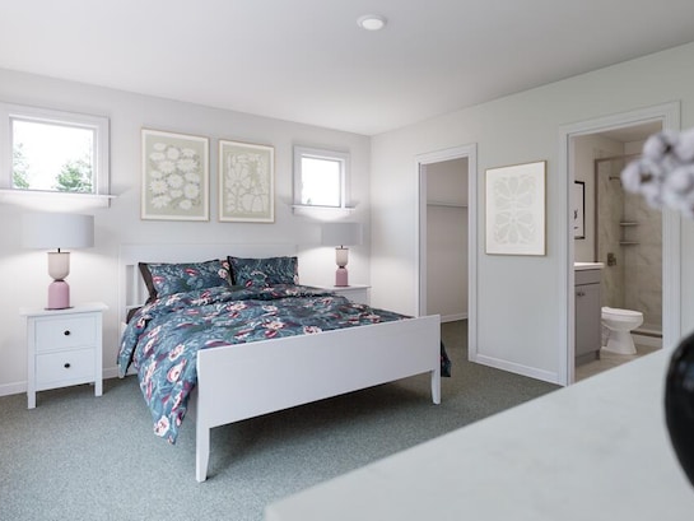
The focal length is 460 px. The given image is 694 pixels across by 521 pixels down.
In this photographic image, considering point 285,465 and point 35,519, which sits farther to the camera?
point 285,465

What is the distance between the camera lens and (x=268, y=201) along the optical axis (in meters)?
4.75

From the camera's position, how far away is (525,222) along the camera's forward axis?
388 cm

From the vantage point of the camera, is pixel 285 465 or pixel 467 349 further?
pixel 467 349

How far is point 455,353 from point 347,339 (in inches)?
92.4

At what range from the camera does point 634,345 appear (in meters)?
4.84

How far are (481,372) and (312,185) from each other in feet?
8.82

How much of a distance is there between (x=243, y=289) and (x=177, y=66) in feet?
5.78

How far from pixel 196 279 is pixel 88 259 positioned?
904 millimetres

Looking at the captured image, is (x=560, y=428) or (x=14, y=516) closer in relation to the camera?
(x=560, y=428)

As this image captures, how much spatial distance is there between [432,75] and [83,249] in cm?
313

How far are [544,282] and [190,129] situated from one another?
11.3 feet

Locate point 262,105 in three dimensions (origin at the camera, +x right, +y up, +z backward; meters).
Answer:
(-0.80, 1.48, -4.35)

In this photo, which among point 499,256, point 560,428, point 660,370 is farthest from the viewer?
point 499,256

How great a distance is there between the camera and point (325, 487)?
63 centimetres

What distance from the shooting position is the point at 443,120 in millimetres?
4608

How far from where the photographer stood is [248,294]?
3644 millimetres

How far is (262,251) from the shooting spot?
4712 mm

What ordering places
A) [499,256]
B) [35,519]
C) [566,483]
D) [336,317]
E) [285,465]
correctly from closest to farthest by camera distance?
[566,483] < [35,519] < [285,465] < [336,317] < [499,256]

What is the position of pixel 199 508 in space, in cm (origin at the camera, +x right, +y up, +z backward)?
(-64, -107, -198)

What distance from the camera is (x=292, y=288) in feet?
13.2

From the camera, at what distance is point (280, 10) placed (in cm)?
261

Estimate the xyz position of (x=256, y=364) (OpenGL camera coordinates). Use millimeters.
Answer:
(-462, -534, -2345)
